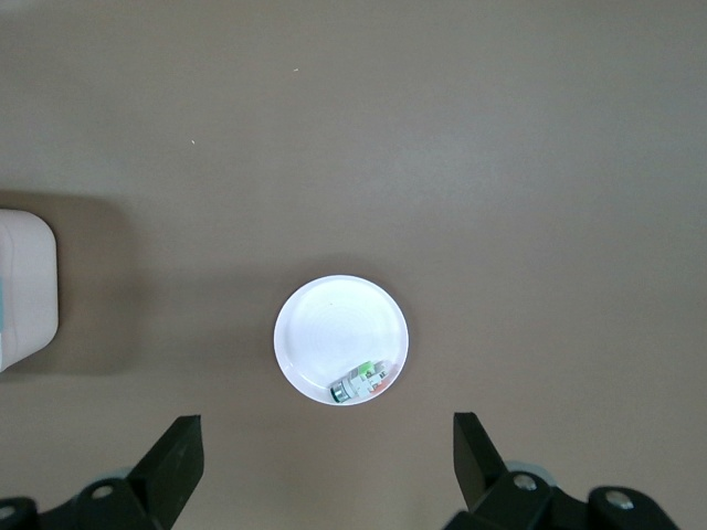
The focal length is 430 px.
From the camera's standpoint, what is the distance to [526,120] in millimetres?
563

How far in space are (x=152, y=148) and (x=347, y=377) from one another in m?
0.410

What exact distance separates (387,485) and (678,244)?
0.534m

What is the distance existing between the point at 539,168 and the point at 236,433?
1.862 feet

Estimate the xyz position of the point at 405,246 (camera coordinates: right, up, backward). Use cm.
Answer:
(6.8, 2.7, -58.7)

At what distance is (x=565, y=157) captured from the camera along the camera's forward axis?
568 millimetres

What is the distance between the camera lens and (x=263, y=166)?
57.7cm

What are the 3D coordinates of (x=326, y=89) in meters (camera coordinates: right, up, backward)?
(-0.039, 0.234, -0.563)

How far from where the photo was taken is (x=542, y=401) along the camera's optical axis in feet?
2.005

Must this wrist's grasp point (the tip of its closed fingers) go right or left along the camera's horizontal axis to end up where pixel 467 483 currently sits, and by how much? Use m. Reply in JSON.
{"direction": "right", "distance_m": 0.044}

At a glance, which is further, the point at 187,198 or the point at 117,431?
the point at 117,431

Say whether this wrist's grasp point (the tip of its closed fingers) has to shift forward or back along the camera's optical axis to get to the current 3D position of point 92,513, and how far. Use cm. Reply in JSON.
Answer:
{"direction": "back", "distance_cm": 6.8}

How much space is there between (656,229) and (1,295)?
80.9cm

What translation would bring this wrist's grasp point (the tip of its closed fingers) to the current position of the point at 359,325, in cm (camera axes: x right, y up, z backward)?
(1.6, -2.2, -43.5)

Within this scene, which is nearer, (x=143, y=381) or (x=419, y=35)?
(x=419, y=35)

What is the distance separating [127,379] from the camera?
61.7 cm

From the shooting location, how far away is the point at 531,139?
566 millimetres

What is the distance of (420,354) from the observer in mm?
605

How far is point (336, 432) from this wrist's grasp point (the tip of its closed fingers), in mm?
493

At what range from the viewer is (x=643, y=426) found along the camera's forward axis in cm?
61.3

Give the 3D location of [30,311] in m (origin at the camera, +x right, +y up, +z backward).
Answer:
(-0.407, -0.057, -0.529)

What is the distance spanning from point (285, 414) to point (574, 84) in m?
0.602

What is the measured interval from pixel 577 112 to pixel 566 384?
377 millimetres

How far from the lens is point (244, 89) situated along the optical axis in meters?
0.565

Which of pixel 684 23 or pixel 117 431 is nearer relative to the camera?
pixel 684 23
